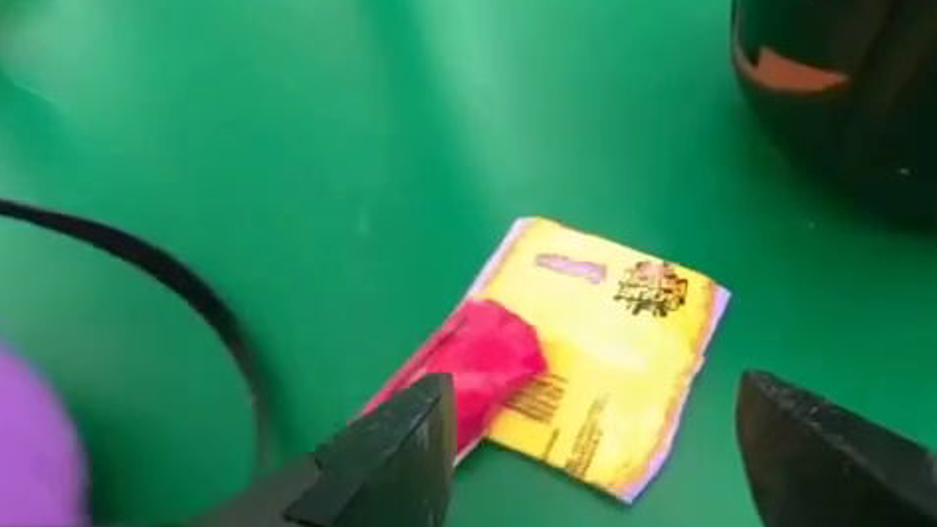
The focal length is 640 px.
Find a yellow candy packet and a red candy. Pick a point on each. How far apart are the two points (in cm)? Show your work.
Yellow candy packet: pixel (623, 312), depth ≈ 20.6 cm
Red candy: pixel (482, 349), depth ≈ 18.7 cm
Offset across the image ≈ 4.5 cm
Depth offset = 20.6 − 18.7 = 1.9 cm
Distance = √(offset across the image² + depth offset²) = √(4.5² + 1.9²) = 4.9 cm
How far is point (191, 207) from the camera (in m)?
0.251
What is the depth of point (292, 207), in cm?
24.8
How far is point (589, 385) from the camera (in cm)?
19.4
